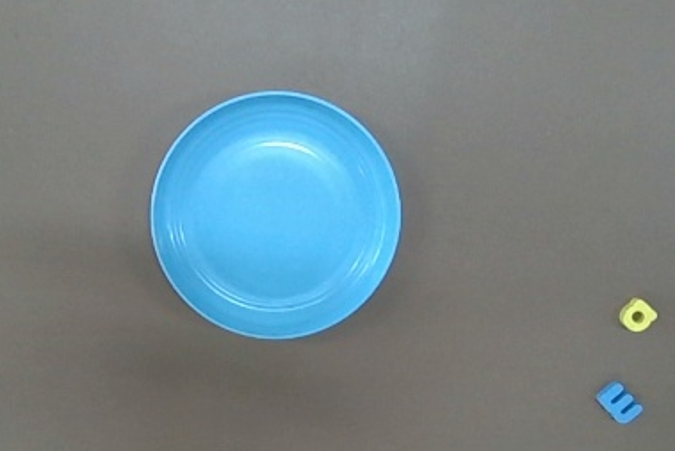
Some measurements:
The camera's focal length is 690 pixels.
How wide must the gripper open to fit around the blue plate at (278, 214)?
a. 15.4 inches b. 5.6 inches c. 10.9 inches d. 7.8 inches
d. 7.8 inches

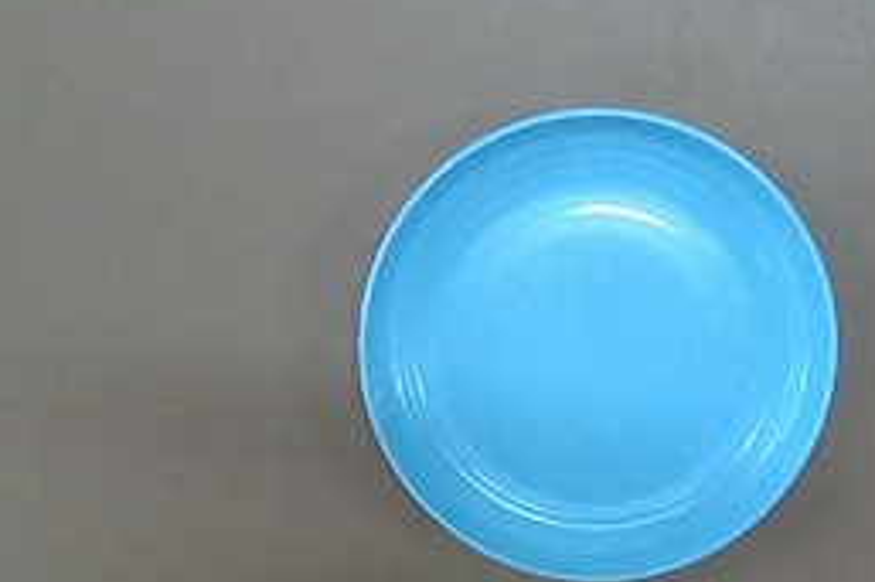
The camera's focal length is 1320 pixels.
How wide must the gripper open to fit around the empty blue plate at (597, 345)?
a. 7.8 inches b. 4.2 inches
a. 7.8 inches

